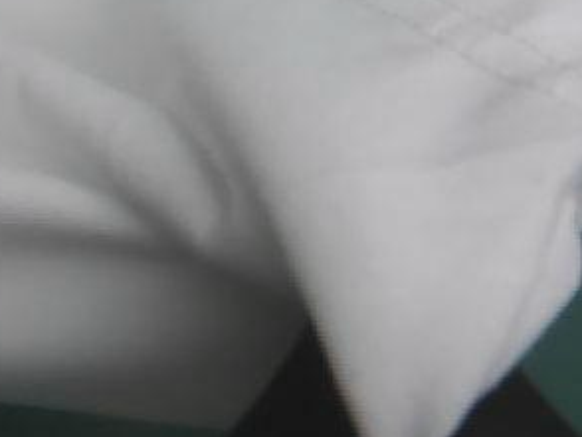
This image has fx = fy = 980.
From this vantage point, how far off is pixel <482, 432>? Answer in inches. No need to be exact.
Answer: 3 inches
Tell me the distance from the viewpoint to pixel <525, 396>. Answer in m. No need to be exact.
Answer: 0.09 metres
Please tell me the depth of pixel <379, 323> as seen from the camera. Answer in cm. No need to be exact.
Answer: 10 centimetres
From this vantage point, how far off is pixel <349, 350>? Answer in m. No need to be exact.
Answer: 0.10 metres
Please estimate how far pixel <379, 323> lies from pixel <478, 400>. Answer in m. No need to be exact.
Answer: 0.02 metres
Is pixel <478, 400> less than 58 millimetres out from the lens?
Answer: no
